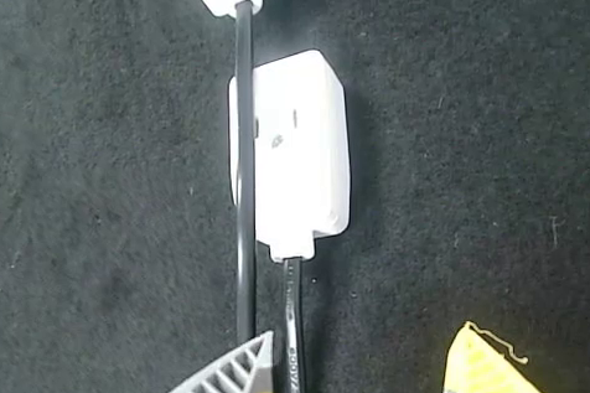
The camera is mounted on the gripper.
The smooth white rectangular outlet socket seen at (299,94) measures 3 cm across.
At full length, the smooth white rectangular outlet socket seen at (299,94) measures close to 6 cm.
